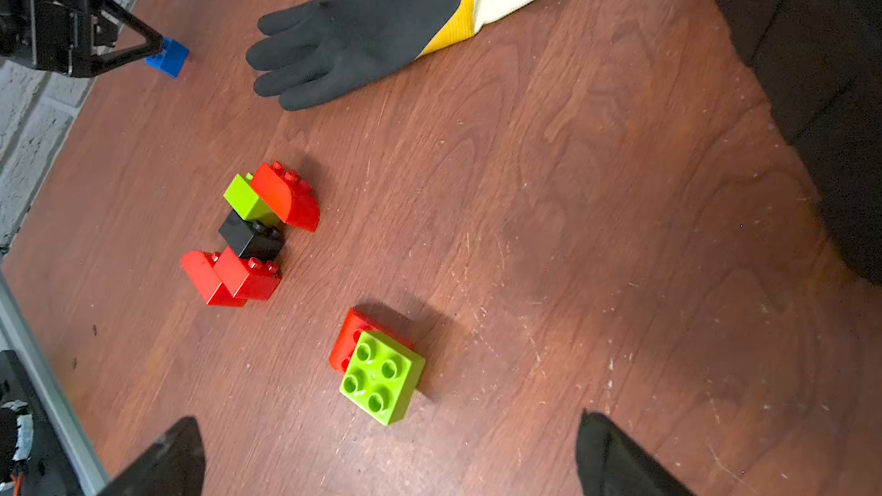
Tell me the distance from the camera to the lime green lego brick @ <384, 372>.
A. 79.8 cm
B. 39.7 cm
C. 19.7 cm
C. 19.7 cm
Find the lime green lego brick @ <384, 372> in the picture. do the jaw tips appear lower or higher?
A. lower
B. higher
A. lower
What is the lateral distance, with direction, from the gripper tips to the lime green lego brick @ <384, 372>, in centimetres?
Left by 0.6 cm.
